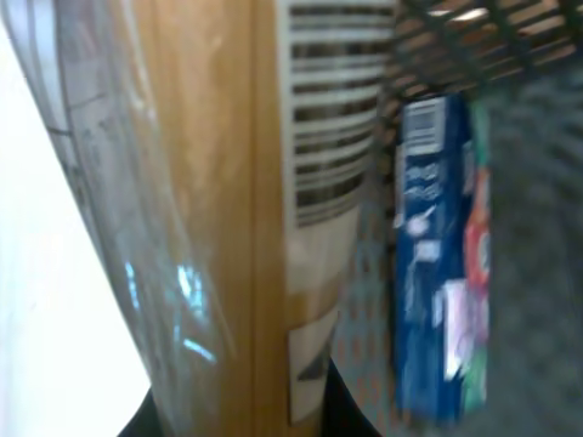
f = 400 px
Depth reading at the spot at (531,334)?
Roughly 35.6 cm.
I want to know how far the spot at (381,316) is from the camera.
It's about 37.4 cm away.
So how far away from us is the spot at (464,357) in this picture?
Its depth is about 32.8 cm.
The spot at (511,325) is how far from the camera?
That's 36.6 cm.
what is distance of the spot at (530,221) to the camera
Estimated at 36.3 cm.
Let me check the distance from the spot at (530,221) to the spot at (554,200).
My estimate is 2.5 cm.
